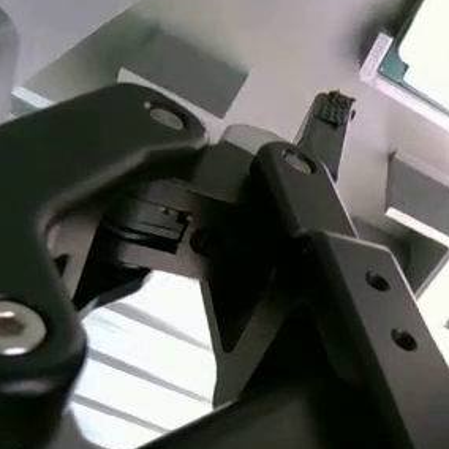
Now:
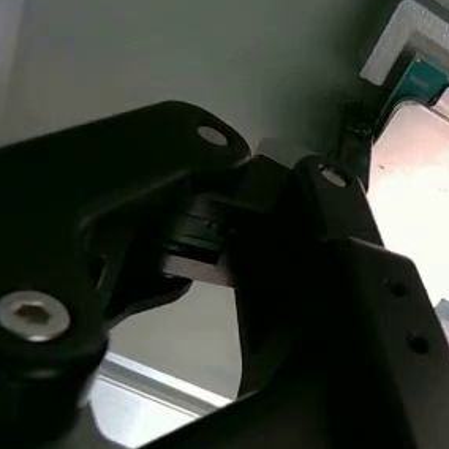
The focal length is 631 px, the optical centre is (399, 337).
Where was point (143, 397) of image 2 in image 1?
hidden
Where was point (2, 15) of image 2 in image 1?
out of view
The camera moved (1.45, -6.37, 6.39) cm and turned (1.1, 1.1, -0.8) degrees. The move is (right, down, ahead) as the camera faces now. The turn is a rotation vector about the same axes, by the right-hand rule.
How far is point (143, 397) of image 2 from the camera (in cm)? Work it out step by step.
Match in image 1: hidden, so can't triangulate
Estimated depth ≈ 22.3 cm
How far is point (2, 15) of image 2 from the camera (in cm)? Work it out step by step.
Match in image 1: out of view, so can't triangulate
Estimated depth ≈ 13.1 cm
